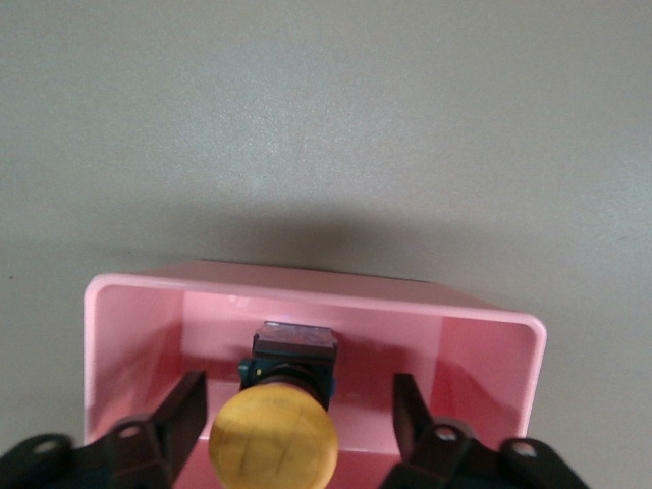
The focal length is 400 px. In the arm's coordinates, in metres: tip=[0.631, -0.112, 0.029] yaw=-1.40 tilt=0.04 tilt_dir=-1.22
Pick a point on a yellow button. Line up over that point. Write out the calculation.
Yellow button: at (273, 441)
Where the gripper would land: (302, 389)
Gap right in the image ≈ -0.007 m
Gap up in the image ≈ 0.009 m (measured in the arm's xy plane; from this camera angle, the point appears below the landing spot)
Image right, in the arm's axes = (cos(yaw), sin(yaw)) = (cos(-1.40), sin(-1.40)) = (0.170, -0.985)
Image up, in the arm's axes = (-sin(yaw), cos(yaw)) = (0.985, 0.170)
Move = gap right × image right + gap up × image up = -0.007 × (0.170, -0.985) + 0.009 × (0.985, 0.170) = (0.008, 0.008) m
Goal = tip + move = (0.631, -0.112) + (0.008, 0.008) = (0.639, -0.104) m
Distance to move = √(0.008² + 0.008²) = 0.011 m
Lined up before the move (within 0.02 m)? 0.011 < 0.02, so yes
